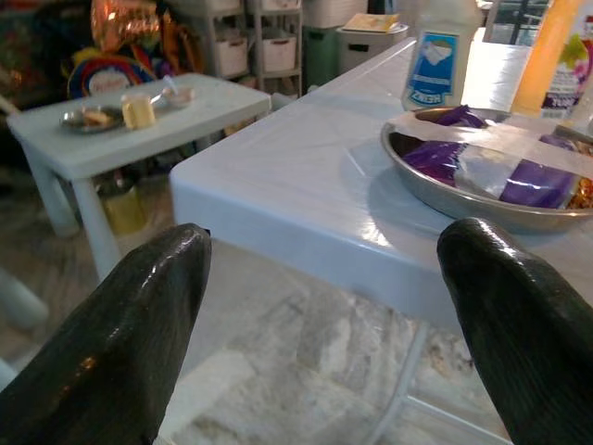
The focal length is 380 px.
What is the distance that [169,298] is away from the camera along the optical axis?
0.073 meters

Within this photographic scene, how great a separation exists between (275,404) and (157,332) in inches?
36.19

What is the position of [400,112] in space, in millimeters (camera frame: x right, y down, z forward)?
(112, -113, 397)

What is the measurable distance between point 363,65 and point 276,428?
0.779 m

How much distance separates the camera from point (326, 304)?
1.116 meters

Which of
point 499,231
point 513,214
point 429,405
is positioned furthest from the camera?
point 429,405

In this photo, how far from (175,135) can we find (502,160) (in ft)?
3.251

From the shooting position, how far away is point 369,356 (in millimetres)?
977

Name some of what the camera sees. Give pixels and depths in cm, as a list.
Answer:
- bottle [439,58]: 33.7 cm

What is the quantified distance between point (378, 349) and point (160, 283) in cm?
101.4

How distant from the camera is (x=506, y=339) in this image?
7.2 centimetres

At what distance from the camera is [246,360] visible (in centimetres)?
97.2

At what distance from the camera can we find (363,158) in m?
0.310

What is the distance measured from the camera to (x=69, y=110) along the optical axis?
120.3 cm

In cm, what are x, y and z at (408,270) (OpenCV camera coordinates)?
(6.2, 2.9, 20.8)

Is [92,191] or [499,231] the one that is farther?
[92,191]

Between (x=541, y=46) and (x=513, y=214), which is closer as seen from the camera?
(x=513, y=214)

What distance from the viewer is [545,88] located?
30.6 centimetres
